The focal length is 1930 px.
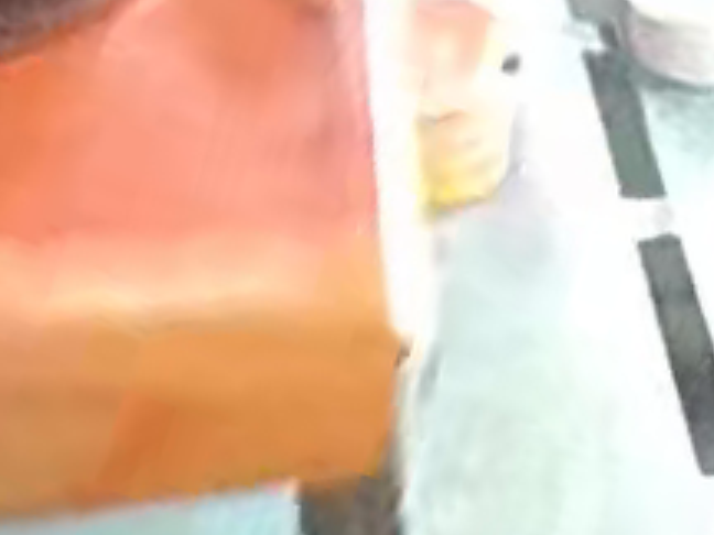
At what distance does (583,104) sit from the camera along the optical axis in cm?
121.3

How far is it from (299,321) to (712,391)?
636 mm

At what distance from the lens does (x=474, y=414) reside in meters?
0.970

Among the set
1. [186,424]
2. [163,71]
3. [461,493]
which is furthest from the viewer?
[461,493]

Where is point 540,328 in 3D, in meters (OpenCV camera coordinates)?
(0.099, 0.033, 1.035)

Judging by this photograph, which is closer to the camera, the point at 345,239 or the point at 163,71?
the point at 345,239

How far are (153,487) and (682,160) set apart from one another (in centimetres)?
81.2

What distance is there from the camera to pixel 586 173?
1152 millimetres

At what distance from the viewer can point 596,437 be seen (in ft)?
3.174

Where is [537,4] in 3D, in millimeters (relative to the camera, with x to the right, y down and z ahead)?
(124, -181, 1326)

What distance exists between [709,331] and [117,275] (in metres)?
0.674

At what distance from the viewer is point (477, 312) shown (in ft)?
3.410

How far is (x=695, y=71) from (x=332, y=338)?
0.868 meters

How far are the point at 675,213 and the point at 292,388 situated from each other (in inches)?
29.96

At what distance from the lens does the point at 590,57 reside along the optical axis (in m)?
1.267

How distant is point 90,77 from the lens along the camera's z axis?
0.474m

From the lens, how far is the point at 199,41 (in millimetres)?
485

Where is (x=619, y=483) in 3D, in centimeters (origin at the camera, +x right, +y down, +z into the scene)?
(12.9, 10.6, 94.1)

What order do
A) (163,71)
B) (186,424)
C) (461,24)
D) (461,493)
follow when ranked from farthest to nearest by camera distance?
(461,24) > (461,493) > (163,71) > (186,424)

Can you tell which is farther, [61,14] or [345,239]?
[61,14]

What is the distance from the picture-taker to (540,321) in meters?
1.040

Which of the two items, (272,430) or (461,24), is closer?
(272,430)

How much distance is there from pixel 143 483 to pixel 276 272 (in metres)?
0.053
